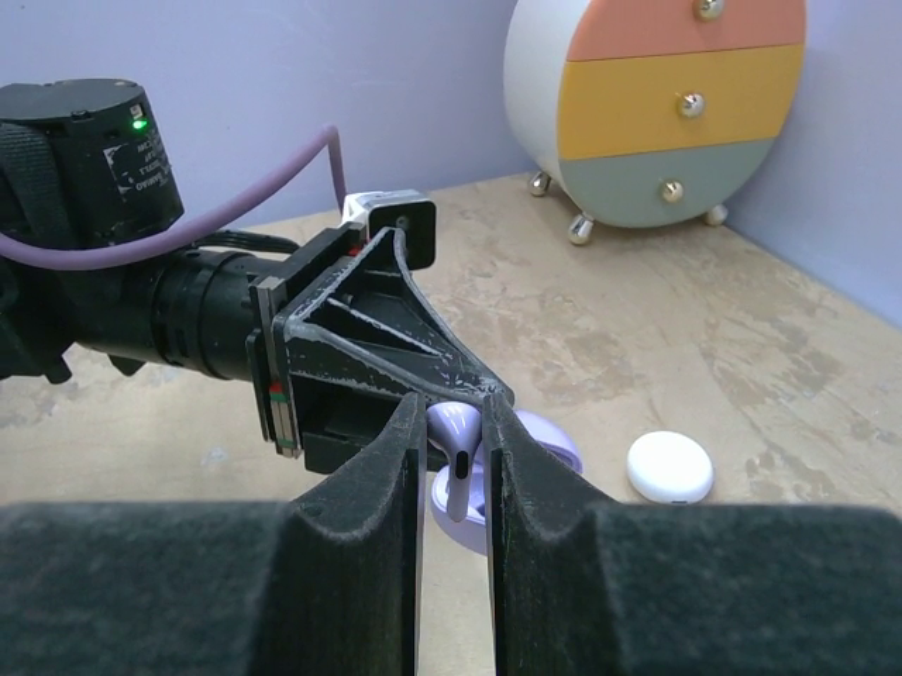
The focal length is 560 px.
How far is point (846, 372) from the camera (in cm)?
40.5
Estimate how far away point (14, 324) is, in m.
0.231
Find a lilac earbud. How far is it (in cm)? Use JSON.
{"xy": [455, 423], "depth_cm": 14.1}
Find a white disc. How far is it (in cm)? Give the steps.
Pixel: (668, 468)
Edge pixels: (627, 467), (712, 467)
Span in the image = 712 − 627 = 85 px
Actual span ≈ 4.8 cm
Depth = focal length × actual span / span in the image = 560 × 4.8 / 85 = 31.6 cm
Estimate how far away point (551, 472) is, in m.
0.091
